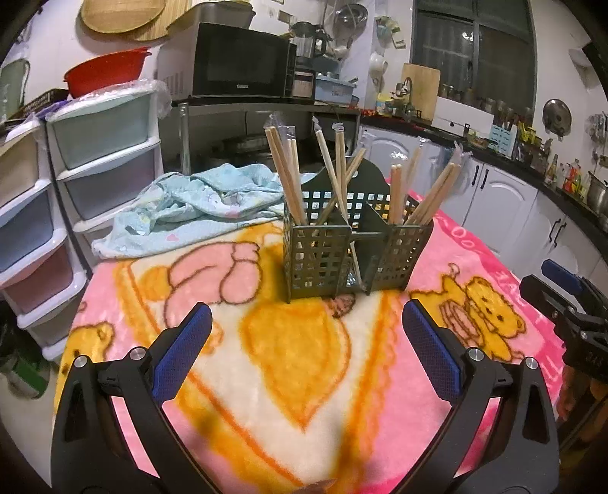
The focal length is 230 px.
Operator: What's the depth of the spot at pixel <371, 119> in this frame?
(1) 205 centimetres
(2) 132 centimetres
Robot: 2
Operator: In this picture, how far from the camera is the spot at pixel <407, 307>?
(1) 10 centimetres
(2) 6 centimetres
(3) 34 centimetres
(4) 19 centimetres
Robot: 1
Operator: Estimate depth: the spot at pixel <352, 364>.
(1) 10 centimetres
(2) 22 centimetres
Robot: 2
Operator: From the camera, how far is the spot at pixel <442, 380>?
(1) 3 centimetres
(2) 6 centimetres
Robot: 2
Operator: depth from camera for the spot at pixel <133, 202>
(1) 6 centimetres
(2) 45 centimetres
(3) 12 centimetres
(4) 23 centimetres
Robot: 2
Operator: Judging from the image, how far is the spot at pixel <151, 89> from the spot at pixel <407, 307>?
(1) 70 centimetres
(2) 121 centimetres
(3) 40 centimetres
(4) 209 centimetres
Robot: 1
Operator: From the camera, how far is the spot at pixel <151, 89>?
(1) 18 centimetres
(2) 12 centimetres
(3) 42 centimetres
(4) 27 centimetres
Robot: 3
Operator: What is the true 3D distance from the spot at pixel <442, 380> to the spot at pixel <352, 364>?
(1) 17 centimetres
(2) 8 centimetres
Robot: 1
